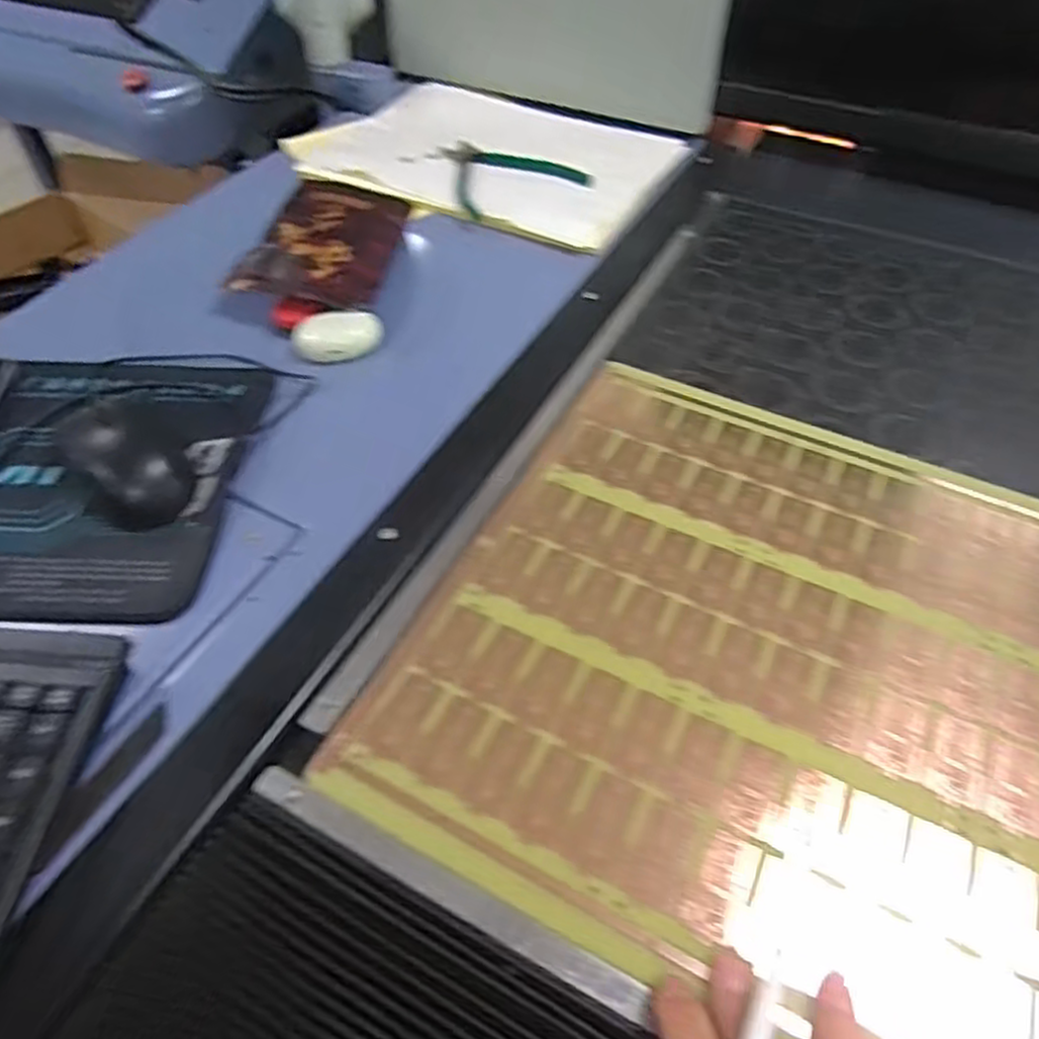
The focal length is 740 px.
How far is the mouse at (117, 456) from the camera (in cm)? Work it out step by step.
Edge pixels: (84, 404), (178, 518)
Real span ≈ 8.7 cm
Span in pixels = √((178 - 84)² + (518 - 404)²) = 148 px
Depth = focal length · real span / span in pixels = 740 · 8.7 / 148 = 43.5 cm
